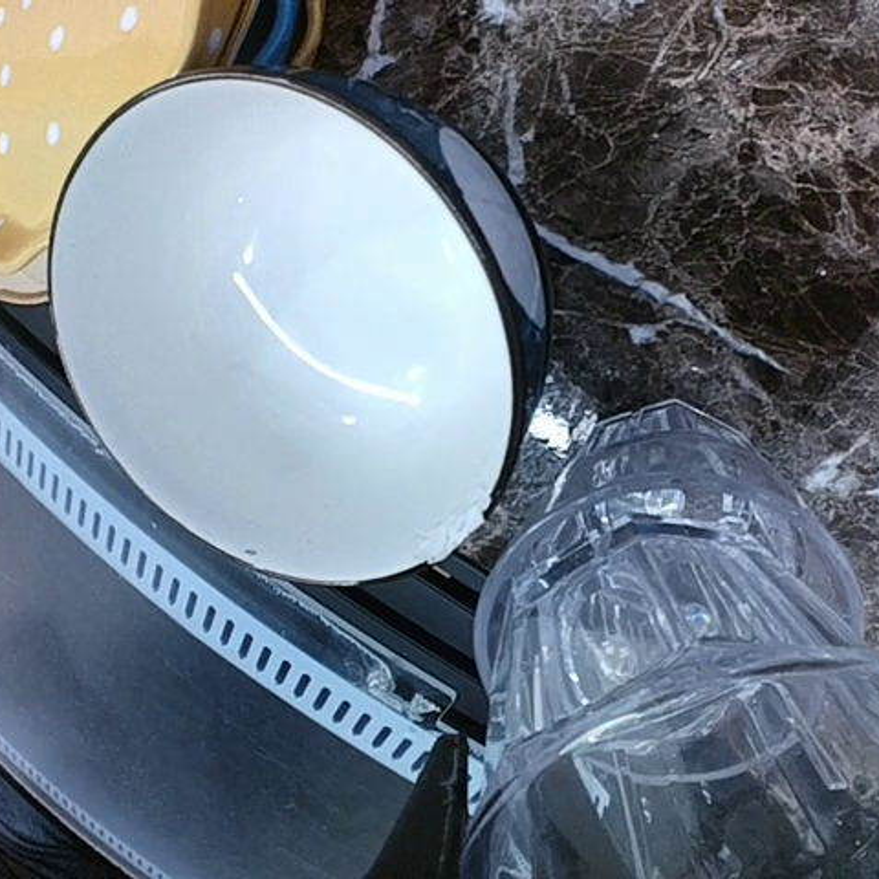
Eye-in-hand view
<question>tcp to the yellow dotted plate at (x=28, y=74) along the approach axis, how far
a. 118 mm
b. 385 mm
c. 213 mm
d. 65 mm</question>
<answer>a</answer>
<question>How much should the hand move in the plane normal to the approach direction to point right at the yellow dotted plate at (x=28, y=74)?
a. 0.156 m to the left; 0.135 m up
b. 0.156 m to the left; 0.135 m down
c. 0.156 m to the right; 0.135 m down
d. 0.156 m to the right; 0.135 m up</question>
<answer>a</answer>
